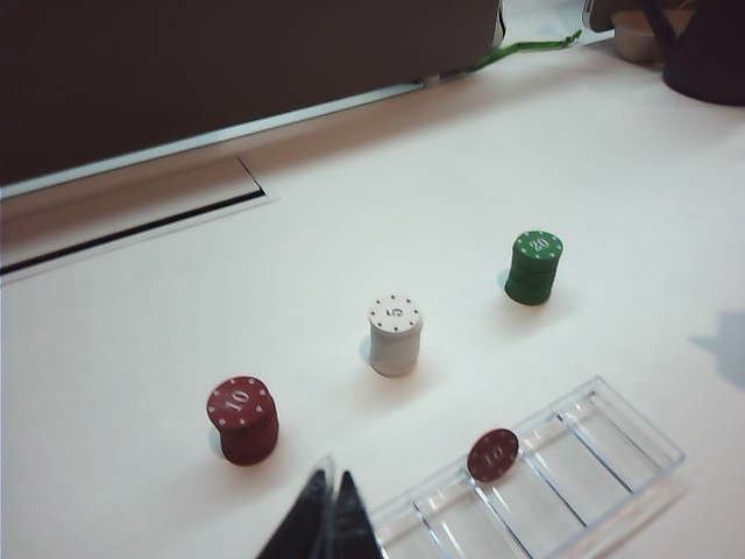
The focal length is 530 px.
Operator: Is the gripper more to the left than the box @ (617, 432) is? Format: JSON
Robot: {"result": true}
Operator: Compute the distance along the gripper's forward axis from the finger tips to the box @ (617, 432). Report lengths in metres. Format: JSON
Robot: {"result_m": 0.215}
